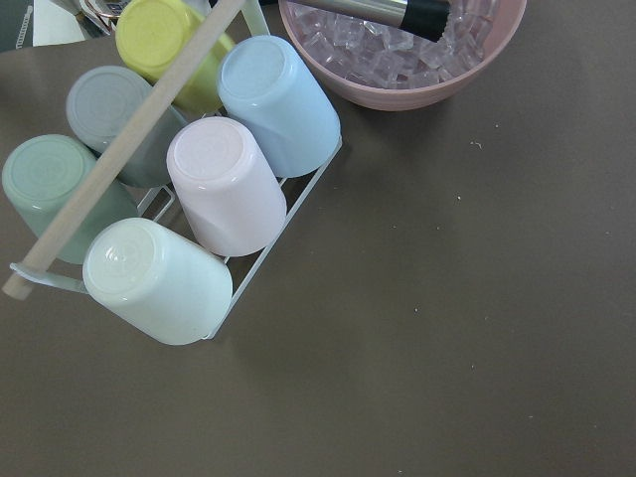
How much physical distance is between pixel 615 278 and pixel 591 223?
2.04 inches

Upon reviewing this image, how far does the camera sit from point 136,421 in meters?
0.411

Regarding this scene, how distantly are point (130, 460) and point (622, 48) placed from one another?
0.594 metres

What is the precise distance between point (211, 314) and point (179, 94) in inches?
6.55

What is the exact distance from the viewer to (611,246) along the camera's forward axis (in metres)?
0.403

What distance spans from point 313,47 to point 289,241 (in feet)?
0.566

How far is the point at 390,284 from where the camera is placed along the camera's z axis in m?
0.415

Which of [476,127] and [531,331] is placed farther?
[476,127]

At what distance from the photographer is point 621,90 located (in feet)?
1.415

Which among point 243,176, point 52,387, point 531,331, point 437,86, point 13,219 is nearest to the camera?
point 243,176

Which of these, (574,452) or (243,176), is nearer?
(243,176)

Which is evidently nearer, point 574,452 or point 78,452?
point 574,452

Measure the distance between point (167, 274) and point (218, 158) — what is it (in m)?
0.077

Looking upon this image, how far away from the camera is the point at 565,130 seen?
0.428 meters

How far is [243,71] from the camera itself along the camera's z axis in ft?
0.971

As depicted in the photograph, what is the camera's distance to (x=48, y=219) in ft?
0.959

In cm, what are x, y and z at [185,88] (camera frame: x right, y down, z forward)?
(-9.9, -11.3, 34.2)

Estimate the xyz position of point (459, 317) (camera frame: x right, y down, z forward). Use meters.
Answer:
(0.123, 0.067, 0.403)

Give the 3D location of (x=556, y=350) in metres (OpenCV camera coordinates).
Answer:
(0.201, 0.092, 0.390)

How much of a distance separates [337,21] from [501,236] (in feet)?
0.785

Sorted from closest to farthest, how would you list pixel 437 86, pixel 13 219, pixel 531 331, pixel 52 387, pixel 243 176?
pixel 243 176
pixel 437 86
pixel 531 331
pixel 52 387
pixel 13 219

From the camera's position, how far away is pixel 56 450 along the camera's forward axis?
41.3 cm

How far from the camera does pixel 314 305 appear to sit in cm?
41.8
